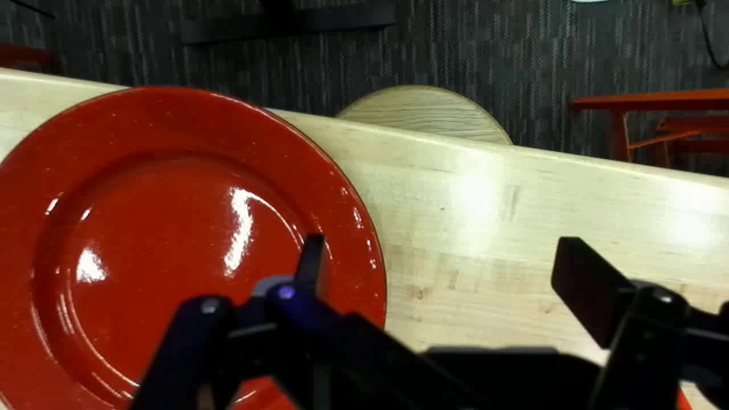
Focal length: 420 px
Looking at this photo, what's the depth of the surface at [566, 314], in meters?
about 0.30 m
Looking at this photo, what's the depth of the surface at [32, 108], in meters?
about 0.26 m
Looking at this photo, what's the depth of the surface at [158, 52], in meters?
about 1.16 m
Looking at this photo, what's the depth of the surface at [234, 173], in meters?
about 0.27 m
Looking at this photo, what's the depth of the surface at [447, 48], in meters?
about 1.21 m
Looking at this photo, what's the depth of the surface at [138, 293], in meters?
about 0.28 m
